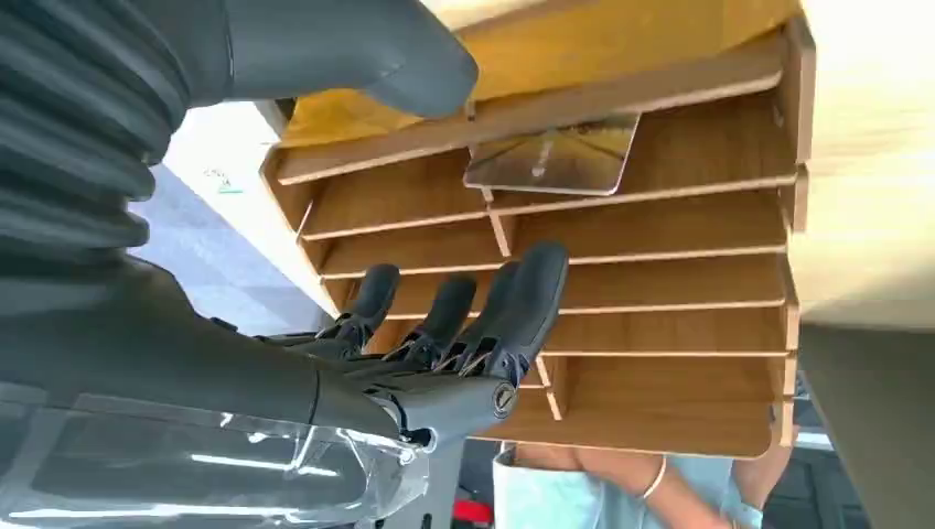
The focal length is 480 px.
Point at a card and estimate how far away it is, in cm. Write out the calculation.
Position in the image: (555, 158)
Endpoints: (471, 155), (625, 155)
Size in the image = 625 − 471 = 154 px
Physical size ≈ 5.7 cm
Depth = focal length × physical size ÷ size in the image = 480 × 5.7 ÷ 154 = 17.8 cm
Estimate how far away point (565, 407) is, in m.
0.283
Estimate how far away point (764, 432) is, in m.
0.242
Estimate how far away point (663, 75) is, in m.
0.159
